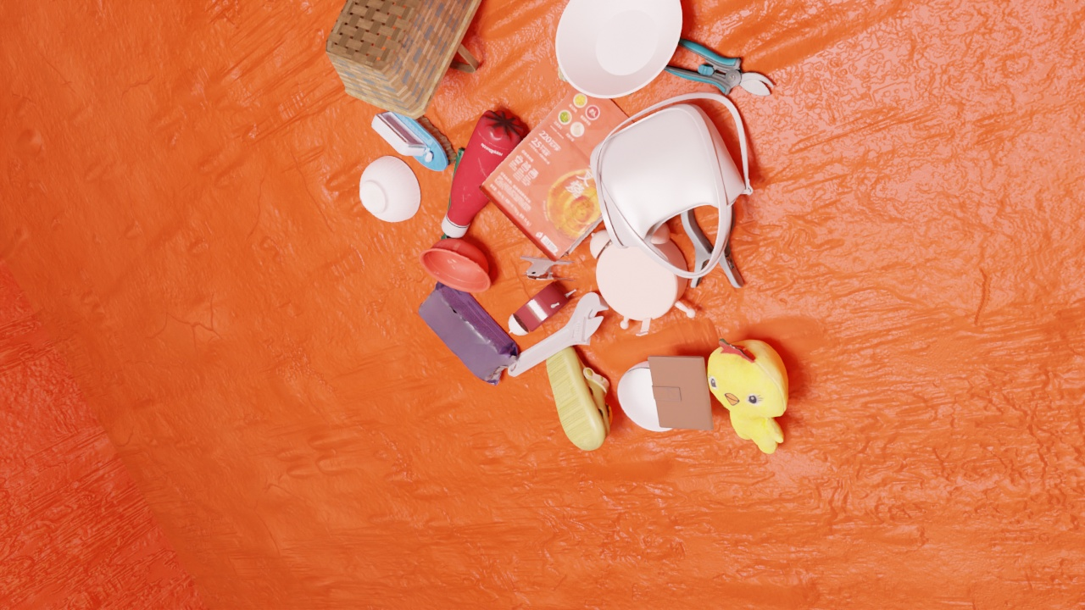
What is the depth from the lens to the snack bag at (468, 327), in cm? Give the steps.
Edges: (431, 292), (504, 370)
True span across the view ~ 19.2 cm
Apparent span = sqrt((504 - 431)**2 + (370 - 292)**2) = 107 px
Focal length ~ 780 px
Depth = focal length * true span / apparent span = 780 * 19.2 / 107 = 140.0 cm
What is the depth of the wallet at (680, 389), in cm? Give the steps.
Edges: (680, 356), (680, 428)
True span across the view ~ 10.8 cm
Apparent span = 428 - 356 = 72 px
Depth = focal length * true span / apparent span = 780 * 10.8 / 72 = 117.0 cm
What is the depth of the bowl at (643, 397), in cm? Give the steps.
Edges: (638, 363), (660, 431)
True span across the view ~ 11.4 cm
Apparent span = sqrt((660 - 638)**2 + (431 - 363)**2) = 71 px
Depth = focal length * true span / apparent span = 780 * 11.4 / 71 = 125.2 cm
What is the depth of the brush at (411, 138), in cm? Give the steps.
Edges: (377, 113), (445, 168)
True span across the view ~ 14.3 cm
Apparent span = sqrt((445 - 377)**2 + (168 - 113)**2) = 87 px
Depth = focal length * true span / apparent span = 780 * 14.3 / 87 = 128.2 cm
